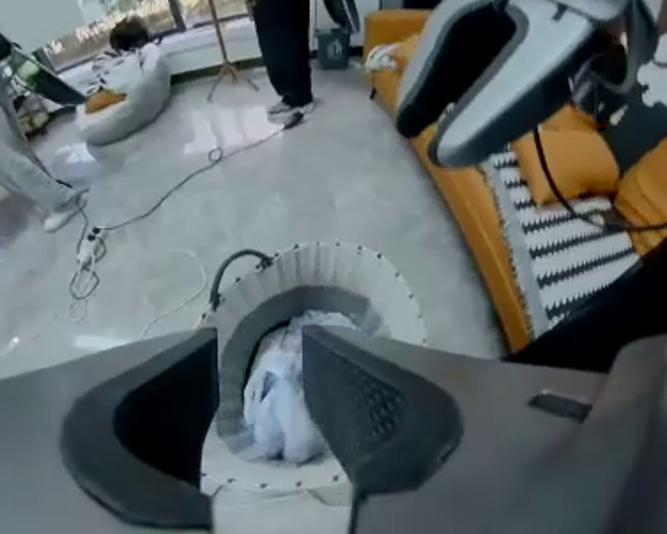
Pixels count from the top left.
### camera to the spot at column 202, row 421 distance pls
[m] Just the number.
0.101

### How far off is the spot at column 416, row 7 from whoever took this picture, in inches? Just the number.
42.2

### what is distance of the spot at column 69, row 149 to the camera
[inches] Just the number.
47.0

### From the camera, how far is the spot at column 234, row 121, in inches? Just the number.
52.3

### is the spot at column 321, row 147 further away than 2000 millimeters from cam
nope

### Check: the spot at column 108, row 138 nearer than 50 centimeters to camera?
nope

